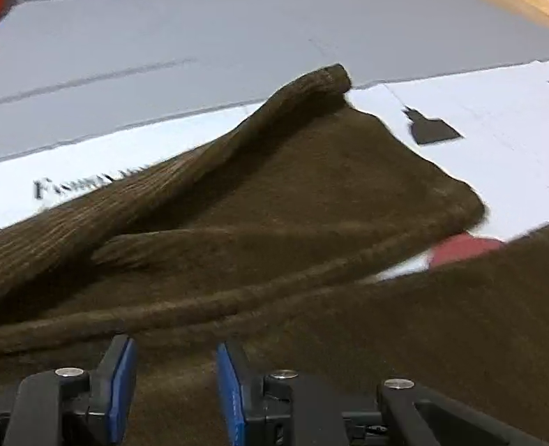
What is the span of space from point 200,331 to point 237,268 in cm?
5.6

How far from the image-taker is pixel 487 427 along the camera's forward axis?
0.078 meters

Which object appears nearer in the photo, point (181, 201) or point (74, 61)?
point (181, 201)

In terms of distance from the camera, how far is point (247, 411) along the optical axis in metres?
0.093

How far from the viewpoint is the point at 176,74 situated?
58.3 centimetres

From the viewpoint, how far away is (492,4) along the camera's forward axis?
0.785m

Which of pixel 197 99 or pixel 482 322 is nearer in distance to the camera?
pixel 482 322

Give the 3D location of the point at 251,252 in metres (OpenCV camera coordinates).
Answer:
(-0.016, 0.020, 0.354)

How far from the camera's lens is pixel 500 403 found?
0.911ft

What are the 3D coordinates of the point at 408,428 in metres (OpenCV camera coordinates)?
(0.023, 0.033, 0.078)

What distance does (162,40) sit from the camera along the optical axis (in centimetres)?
65.6

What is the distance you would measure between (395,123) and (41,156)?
353 millimetres

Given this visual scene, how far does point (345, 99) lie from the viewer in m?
0.510

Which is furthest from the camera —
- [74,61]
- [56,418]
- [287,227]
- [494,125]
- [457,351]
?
[74,61]

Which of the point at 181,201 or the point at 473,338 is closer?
the point at 473,338

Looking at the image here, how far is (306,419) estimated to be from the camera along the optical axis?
0.269ft

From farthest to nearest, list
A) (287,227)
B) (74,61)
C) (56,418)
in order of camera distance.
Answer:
(74,61) > (287,227) > (56,418)

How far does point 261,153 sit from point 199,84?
171 mm

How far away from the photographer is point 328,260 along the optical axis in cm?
35.9

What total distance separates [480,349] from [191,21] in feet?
1.956

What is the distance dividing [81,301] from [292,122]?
0.255 metres

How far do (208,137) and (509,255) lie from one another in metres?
0.289

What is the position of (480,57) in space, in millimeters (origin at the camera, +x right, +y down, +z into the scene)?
(281, -216, 635)
